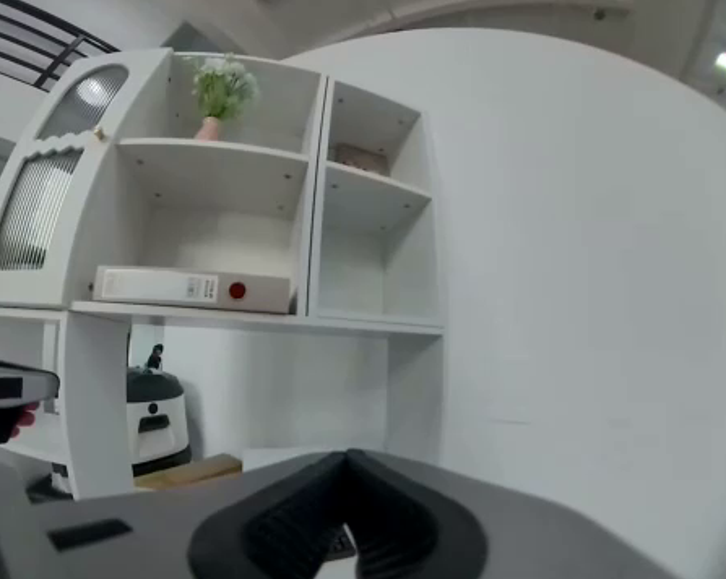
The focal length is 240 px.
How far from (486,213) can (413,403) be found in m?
0.614

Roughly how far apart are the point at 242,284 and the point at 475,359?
621mm

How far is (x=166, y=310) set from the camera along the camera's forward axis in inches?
12.06

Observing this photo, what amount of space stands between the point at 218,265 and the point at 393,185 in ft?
1.513

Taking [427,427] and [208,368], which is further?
[208,368]

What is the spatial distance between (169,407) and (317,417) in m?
0.806

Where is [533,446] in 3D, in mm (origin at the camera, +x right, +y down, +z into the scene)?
(478, 411, 515)

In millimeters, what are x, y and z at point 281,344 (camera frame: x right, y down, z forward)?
(-335, 223, 959)

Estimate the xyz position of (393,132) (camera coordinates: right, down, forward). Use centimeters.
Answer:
(9.8, -48.9, 71.2)

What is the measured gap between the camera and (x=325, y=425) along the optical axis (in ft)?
2.587

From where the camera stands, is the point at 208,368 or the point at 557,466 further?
the point at 208,368

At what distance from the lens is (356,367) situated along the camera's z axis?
0.787m

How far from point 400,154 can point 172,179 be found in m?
0.623

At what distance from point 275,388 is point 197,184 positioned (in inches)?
31.33

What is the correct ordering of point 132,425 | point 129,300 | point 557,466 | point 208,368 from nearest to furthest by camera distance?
point 129,300 → point 557,466 → point 132,425 → point 208,368

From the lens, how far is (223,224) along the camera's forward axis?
0.591m

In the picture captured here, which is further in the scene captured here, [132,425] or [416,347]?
[132,425]

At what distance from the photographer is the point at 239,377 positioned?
1031 mm

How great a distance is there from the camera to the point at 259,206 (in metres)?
0.594

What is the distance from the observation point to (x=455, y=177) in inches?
32.09

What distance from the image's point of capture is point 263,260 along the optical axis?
615mm

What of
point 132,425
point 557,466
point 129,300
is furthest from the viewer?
point 132,425

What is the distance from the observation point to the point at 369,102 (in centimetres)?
61.3
